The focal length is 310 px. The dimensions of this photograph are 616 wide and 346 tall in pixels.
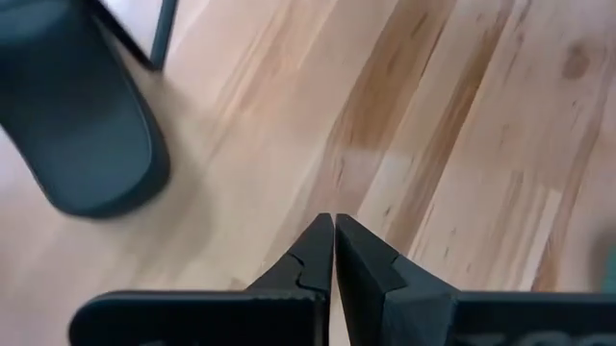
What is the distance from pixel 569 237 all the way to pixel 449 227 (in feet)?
0.306

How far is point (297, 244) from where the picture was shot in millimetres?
80

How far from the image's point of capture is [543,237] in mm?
228

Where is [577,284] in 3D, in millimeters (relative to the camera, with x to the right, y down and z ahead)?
(193, 78, 223)

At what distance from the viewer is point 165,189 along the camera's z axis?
21.8cm

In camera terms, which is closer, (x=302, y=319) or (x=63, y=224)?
(x=302, y=319)

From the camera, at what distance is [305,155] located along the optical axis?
0.749ft

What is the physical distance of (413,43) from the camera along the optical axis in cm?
25.1

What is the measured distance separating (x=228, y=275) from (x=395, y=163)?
5.55 inches

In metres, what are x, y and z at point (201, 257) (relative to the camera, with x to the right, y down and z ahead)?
(-0.074, 0.055, 0.211)

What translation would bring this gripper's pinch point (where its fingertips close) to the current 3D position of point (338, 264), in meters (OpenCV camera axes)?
(-0.002, 0.007, -0.018)

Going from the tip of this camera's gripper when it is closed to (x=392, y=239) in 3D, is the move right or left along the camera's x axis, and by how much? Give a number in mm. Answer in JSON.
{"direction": "right", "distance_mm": 48}

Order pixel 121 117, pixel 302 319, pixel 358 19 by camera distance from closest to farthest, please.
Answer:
pixel 302 319, pixel 121 117, pixel 358 19

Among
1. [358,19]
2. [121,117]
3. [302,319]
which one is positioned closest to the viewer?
[302,319]

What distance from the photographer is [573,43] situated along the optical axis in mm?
260

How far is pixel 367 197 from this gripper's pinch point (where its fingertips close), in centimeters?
11.9

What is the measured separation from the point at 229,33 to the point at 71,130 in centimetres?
13.0

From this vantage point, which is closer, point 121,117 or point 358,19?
point 121,117

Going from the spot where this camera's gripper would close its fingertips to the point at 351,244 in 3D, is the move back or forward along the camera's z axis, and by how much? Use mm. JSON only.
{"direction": "back", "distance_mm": 30}

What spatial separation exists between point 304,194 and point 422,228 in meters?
0.088

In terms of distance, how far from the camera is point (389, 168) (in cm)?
22.8

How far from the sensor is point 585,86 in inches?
9.97

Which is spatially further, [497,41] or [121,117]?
[497,41]

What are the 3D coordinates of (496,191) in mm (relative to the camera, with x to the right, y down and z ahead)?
(138, 12, 230)

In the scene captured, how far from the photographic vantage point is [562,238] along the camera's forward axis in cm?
22.9

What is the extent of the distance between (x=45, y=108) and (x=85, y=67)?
0.116 ft

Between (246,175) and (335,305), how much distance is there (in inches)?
4.25
